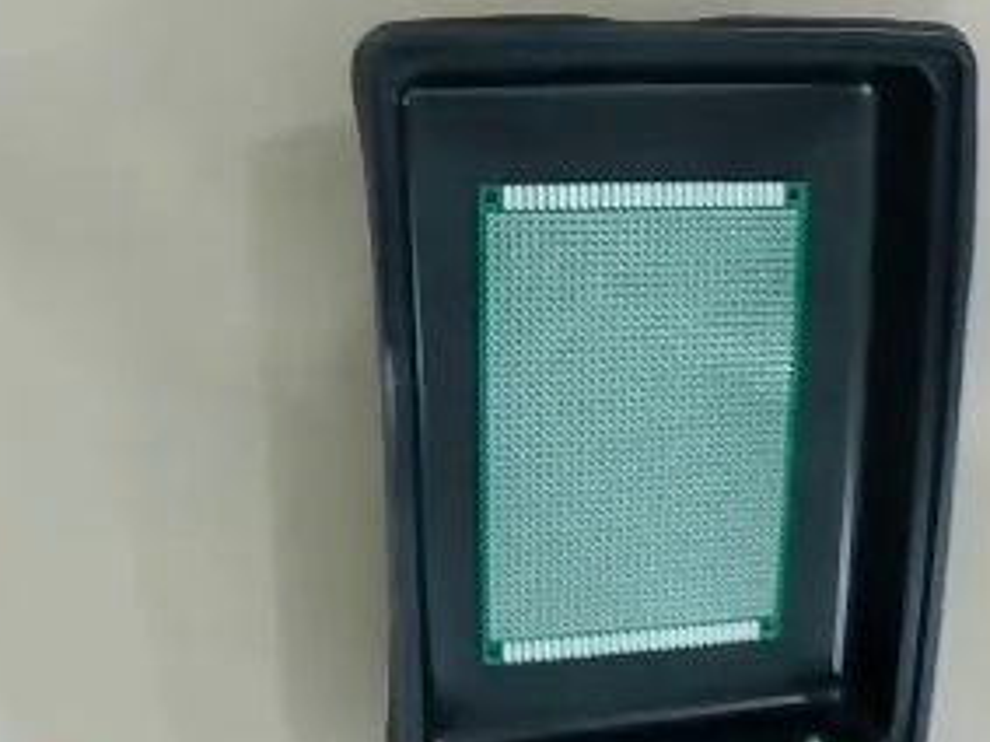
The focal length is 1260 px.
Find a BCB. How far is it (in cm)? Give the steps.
Pixel: (638, 421)
Opposite edges: (481, 423), (799, 423)
Span in pixels = 799 − 481 = 318 px
Actual span ≈ 8.1 cm
Distance = focal length × actual span / span in pixels = 1260 × 8.1 / 318 = 32.1 cm
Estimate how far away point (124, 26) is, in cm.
26.2
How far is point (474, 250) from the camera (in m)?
0.287
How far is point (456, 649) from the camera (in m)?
0.313
